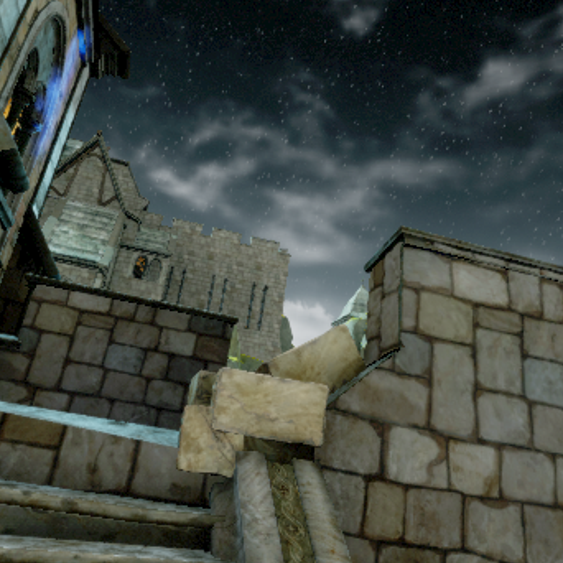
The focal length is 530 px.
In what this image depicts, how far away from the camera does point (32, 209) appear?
28.0 ft

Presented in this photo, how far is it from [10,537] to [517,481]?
3.10 m

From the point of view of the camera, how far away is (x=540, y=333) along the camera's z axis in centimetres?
420

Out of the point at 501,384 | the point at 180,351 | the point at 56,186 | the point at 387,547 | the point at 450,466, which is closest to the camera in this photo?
the point at 387,547

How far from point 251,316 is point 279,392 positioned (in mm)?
37553

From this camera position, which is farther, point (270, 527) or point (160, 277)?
point (160, 277)

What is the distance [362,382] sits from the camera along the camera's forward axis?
3.68 m

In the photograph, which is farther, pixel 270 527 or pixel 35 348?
pixel 35 348

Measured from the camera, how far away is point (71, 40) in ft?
27.7

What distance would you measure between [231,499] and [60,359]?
13.4 feet

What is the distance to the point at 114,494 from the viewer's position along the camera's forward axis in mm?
3092

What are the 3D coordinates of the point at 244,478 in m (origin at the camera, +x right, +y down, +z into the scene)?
(-0.21, 1.07, 3.10)

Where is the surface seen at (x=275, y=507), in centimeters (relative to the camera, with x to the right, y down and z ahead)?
(-4, 118, 301)

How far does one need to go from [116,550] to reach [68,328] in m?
4.33

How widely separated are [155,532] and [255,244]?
39908 millimetres

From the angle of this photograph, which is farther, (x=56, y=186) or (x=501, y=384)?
(x=56, y=186)

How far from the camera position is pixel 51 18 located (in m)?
7.32

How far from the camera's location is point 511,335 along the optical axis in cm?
412

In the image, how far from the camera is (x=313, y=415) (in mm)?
3436

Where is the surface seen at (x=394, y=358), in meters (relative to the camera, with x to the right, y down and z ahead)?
(0.77, 0.50, 3.80)

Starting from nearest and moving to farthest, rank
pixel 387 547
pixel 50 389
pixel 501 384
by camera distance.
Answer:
pixel 387 547 → pixel 501 384 → pixel 50 389

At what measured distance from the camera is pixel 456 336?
3978 mm

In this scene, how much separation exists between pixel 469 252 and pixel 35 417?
327 centimetres
